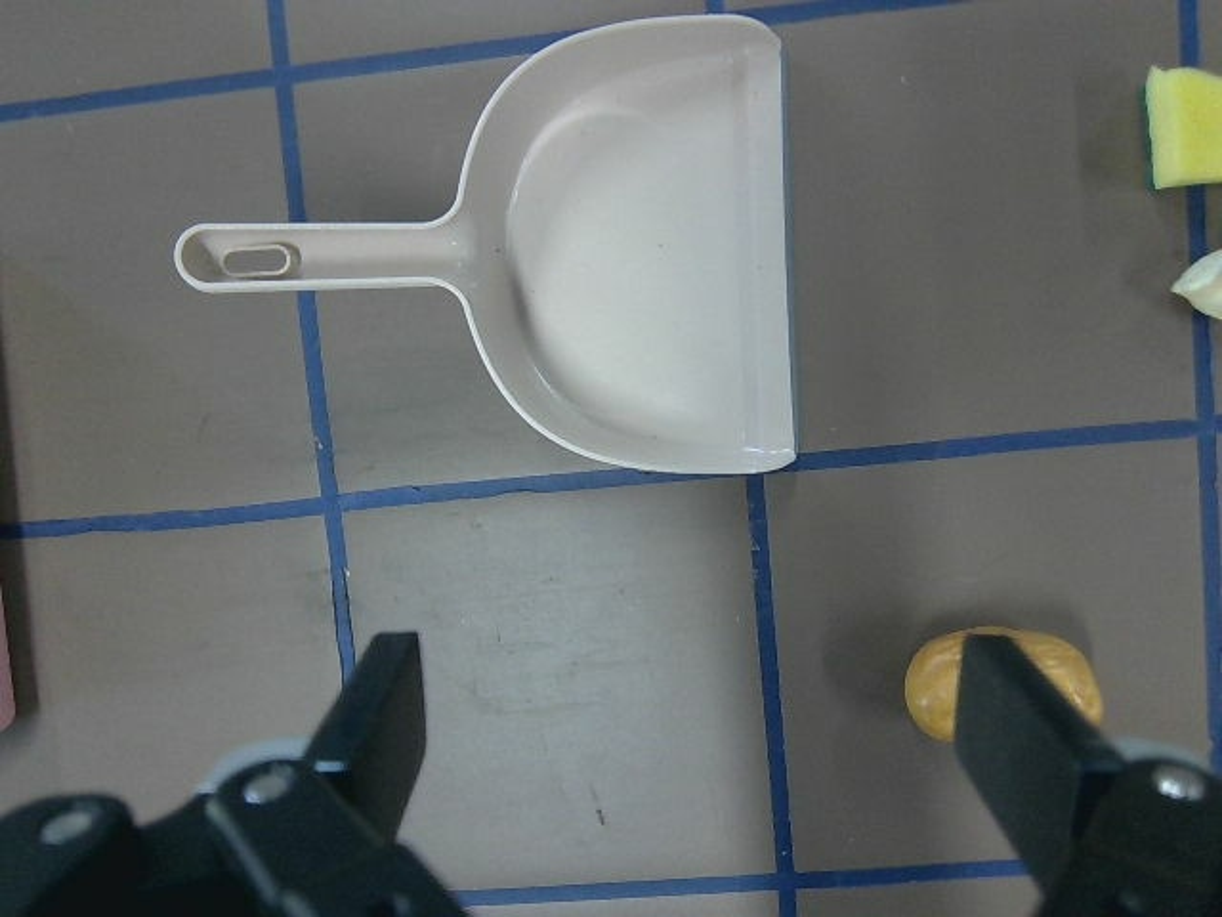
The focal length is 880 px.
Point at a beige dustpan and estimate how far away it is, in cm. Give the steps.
Pixel: (632, 327)
Edges: (176, 265), (785, 242)
Size in the image = sqrt((785 - 176)**2 + (265 - 242)**2) = 609 px
True size ~ 31.7 cm
Depth = focal length * true size / size in the image = 880 * 31.7 / 609 = 45.8 cm
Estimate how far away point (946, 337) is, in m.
0.49
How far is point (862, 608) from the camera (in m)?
0.49
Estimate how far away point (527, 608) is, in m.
0.50
